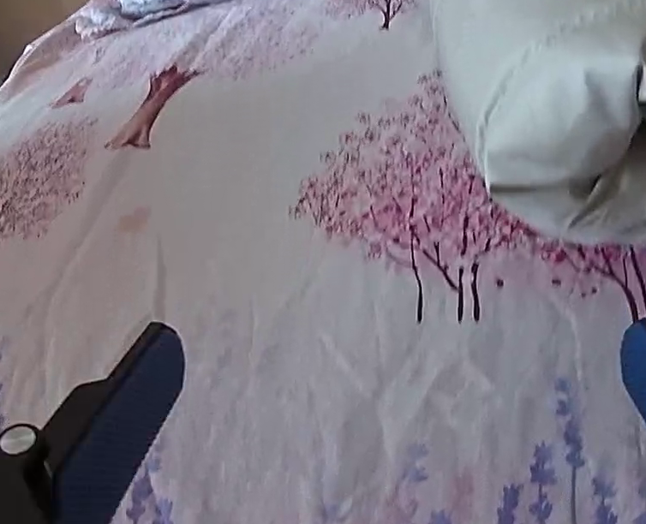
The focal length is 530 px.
[request] distance the bed seen at (253,273) and the spot at (507,379)
[reply] 4.7 inches
[request] Nearer to camera: the spot at (20,186), or the bed seen at (253,273)?
[reply] the bed seen at (253,273)
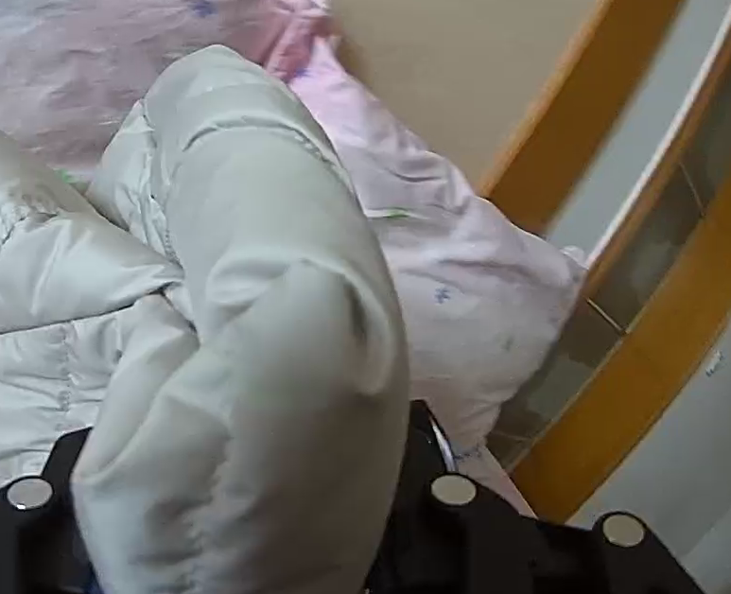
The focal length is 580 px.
[request] distance the spot at (635,91) and the spot at (362,31)
[reply] 19.7 inches
[request] Nearer to camera: the spot at (635,91), or the spot at (28,75)?
[reply] the spot at (28,75)
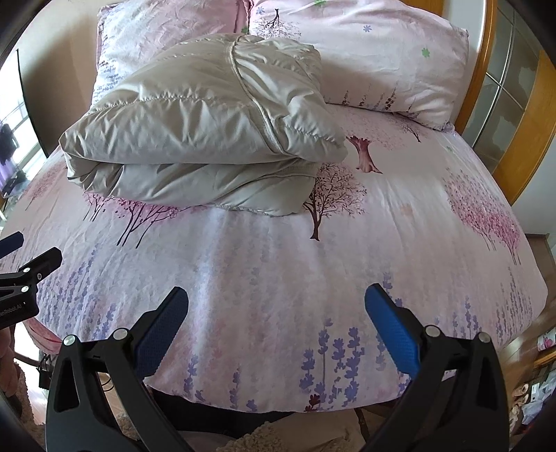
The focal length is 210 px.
[request] distance the spot at (249,258) and the spot at (276,110)
[reply] 4.4 inches
[request] Nearer to camera: the spot at (230,132), or the spot at (249,258)?
[reply] the spot at (230,132)
